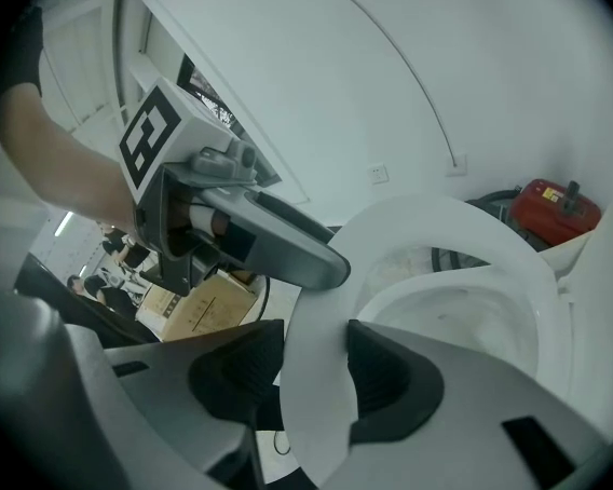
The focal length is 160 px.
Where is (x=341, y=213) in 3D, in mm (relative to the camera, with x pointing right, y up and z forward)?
(227, 207, 1030)

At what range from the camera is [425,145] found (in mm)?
469

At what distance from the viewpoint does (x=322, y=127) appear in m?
0.64

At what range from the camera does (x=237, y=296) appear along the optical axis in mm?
1121

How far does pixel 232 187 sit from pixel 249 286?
4.741 ft

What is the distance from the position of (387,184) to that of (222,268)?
78.5 centimetres

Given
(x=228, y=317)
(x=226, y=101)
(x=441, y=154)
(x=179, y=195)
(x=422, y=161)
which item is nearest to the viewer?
(x=179, y=195)

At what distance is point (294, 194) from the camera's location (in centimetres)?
113.5

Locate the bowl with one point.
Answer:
(457, 310)

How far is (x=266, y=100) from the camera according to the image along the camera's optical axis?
64.1 cm

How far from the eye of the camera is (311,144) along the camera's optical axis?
73.9 centimetres

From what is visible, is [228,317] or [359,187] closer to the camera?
[359,187]

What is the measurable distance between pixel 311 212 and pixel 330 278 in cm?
112.7

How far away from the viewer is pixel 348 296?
0.331 feet

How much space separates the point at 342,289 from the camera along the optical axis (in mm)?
101

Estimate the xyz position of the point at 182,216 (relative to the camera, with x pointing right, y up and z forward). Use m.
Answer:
(-0.081, 0.018, 0.092)

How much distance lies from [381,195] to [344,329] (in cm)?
82.2

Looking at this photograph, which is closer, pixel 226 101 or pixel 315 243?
pixel 315 243
